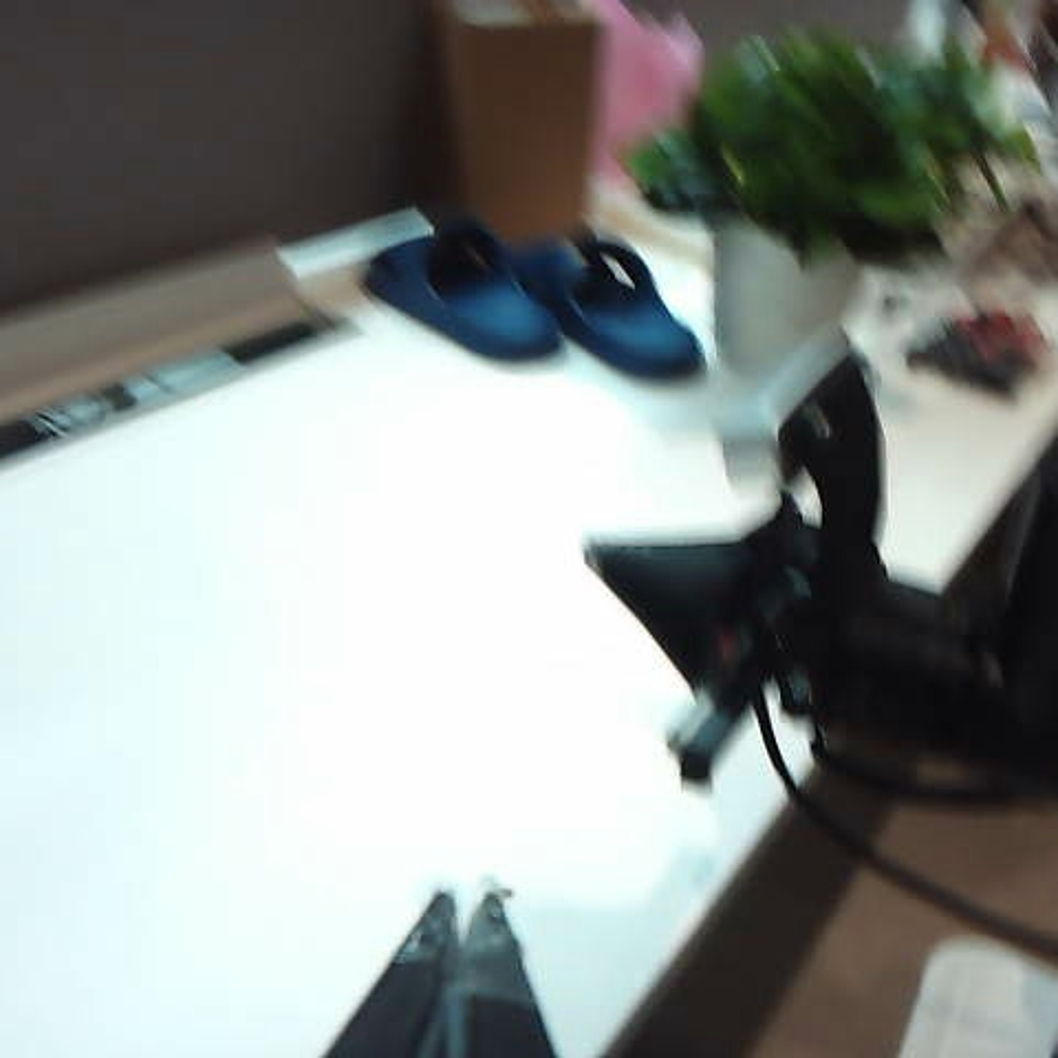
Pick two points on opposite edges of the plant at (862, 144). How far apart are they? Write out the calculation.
Physical span ~ 29.8 cm
Opposite edges: (646, 144), (1030, 144)
Span in the image = 1030 - 646 = 384 px
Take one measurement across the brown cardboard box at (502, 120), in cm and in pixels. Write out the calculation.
Physical span ~ 15.5 cm
Opposite edges: (448, 120), (594, 120)
Span in the image = 594 - 448 = 146 px
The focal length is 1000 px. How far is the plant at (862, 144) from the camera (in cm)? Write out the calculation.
Distance = focal length * physical span / span in the image = 1000 * 29.8 / 384 = 77.6 cm
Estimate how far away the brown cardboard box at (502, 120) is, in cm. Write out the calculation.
Distance = focal length * physical span / span in the image = 1000 * 15.5 / 146 = 106.2 cm
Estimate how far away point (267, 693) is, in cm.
53.1
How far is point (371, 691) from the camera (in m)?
0.540
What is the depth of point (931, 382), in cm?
93.4
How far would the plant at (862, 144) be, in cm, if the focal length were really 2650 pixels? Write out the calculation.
Distance = focal length * physical span / span in the image = 2650 * 29.8 / 384 = 205.7 cm
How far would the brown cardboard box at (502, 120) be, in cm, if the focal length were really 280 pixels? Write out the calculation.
Distance = focal length * physical span / span in the image = 280 * 15.5 / 146 = 29.7 cm
